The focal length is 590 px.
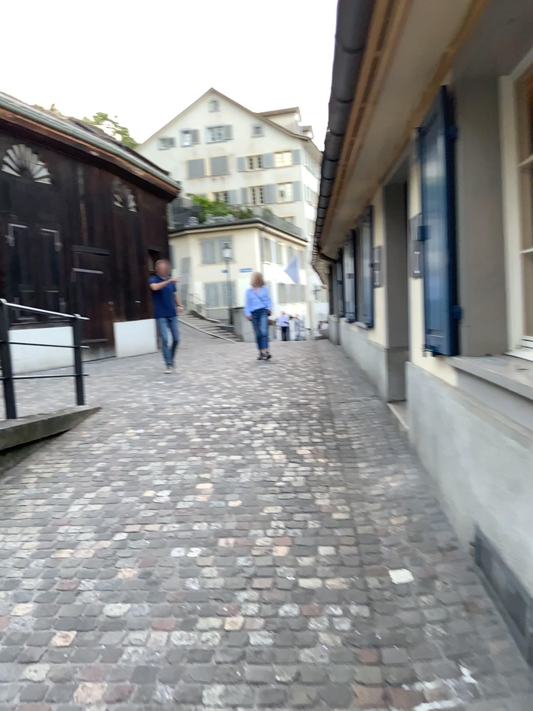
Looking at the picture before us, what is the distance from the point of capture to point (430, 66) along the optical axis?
2.78 metres

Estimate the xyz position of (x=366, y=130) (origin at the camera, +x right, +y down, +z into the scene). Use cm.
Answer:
(65, -140, 383)

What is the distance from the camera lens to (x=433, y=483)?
336 centimetres

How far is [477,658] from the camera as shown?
2.02 meters

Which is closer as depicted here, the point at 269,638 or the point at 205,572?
the point at 269,638

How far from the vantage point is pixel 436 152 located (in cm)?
284

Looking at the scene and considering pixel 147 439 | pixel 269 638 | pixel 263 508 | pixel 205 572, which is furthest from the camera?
pixel 147 439

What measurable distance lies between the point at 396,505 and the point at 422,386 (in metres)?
0.74

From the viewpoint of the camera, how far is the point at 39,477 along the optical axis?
4.12 m

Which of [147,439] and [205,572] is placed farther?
[147,439]

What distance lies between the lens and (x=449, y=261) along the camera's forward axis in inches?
111

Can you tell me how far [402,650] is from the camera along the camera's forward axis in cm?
213

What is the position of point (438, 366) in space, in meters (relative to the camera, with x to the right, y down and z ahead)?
(0.85, 0.09, 2.93)

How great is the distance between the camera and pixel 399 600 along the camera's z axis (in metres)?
2.43

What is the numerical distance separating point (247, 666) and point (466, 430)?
50.7 inches

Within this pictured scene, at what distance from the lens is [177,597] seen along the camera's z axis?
255cm

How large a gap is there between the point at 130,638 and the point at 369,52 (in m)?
2.78

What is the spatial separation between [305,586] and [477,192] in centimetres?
192

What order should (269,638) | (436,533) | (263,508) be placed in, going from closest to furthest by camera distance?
(269,638)
(436,533)
(263,508)

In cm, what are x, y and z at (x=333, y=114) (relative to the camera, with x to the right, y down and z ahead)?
(44, -153, 388)

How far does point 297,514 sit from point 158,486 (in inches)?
40.5

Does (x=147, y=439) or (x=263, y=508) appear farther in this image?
(x=147, y=439)

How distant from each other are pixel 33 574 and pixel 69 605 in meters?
0.38
